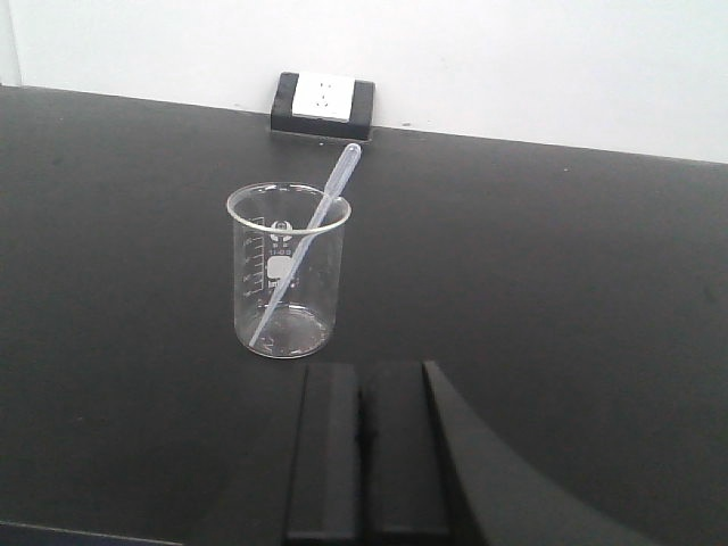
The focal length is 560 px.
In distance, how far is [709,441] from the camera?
338mm

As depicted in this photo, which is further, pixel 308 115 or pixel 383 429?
pixel 308 115

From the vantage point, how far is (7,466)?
0.902ft

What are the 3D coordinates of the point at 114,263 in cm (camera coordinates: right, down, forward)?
(-20.1, 0.7, 45.4)

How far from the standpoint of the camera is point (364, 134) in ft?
2.698

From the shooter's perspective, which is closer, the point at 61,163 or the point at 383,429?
the point at 383,429

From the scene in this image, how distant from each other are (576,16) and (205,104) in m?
0.576

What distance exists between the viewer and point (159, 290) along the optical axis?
1.389 ft

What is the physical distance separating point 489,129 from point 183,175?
496 mm

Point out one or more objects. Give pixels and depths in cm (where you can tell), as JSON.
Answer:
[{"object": "beaker", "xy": [287, 274]}, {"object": "white socket", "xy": [324, 101], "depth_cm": 83.4}, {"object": "black worktop", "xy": [546, 286], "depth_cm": 48.9}, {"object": "translucent pipette", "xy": [338, 175], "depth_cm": 37.7}, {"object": "white wall", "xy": [512, 58], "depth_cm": 84.5}]

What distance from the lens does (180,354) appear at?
0.361 m

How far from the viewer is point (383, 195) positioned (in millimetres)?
642

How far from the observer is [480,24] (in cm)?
82.5

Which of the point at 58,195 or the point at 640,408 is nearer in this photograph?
the point at 640,408

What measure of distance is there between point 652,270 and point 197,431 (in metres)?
0.440

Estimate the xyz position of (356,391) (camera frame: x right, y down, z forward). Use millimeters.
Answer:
(-1, 25, 102)

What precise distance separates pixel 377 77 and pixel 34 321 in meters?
0.633

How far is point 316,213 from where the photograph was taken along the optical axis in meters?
0.376
